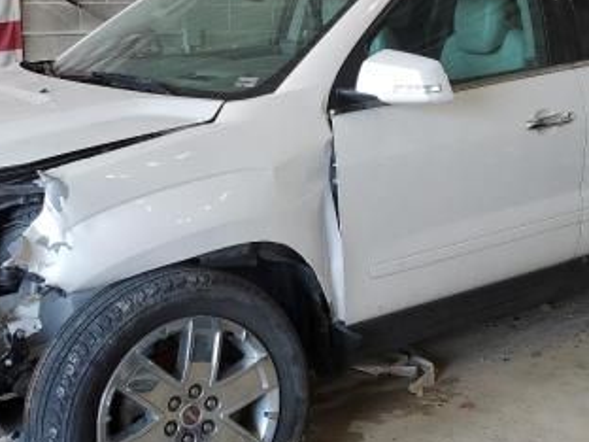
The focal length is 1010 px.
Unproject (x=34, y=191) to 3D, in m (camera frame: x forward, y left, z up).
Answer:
(2.68, 0.69, 0.08)

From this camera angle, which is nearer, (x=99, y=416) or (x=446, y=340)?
(x=99, y=416)

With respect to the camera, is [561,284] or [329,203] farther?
[561,284]

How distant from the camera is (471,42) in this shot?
11.3 ft

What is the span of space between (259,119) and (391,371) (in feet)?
4.94

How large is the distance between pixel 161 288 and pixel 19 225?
43 centimetres

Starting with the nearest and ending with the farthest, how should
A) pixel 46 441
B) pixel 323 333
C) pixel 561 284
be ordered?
pixel 46 441 < pixel 323 333 < pixel 561 284

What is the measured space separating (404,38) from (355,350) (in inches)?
39.9

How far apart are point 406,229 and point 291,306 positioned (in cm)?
44

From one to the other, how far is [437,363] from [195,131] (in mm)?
1796

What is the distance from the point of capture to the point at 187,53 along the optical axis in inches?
139

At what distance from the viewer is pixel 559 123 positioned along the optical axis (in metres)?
3.54

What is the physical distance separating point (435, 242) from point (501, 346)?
122cm

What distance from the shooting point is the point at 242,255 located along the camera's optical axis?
9.68 ft

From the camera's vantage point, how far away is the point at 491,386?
3.96m

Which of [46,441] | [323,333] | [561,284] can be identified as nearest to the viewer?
[46,441]

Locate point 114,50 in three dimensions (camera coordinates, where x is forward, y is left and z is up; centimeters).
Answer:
(377, 67, 64)

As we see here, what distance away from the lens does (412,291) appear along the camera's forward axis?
3.32 m

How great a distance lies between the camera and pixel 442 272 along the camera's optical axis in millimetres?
3381

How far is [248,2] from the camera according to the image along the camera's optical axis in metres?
3.69

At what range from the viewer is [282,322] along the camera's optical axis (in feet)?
9.79

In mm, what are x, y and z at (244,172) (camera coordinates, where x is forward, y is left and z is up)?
(2879, 142, 137)

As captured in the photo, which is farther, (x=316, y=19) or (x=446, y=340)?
(x=446, y=340)
